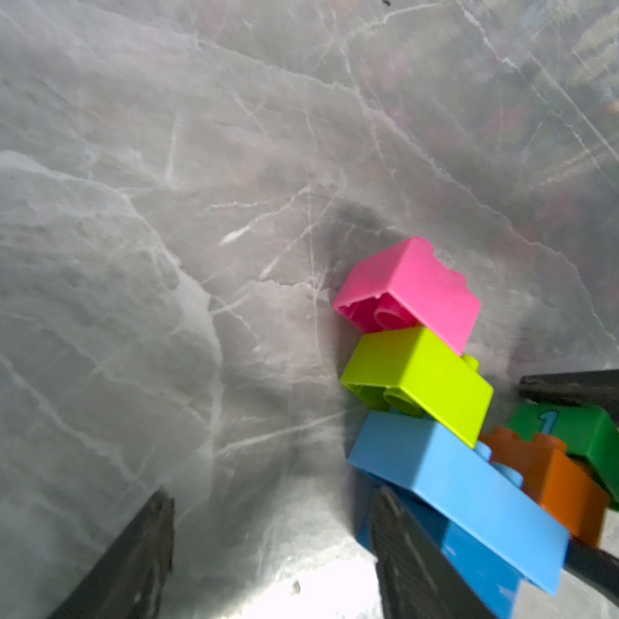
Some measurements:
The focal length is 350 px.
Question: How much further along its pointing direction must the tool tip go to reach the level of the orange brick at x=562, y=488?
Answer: 0.4 in

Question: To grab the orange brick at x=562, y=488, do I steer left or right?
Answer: right

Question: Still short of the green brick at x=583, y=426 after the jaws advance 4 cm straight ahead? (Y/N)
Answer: N

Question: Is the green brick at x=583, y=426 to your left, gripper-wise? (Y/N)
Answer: N

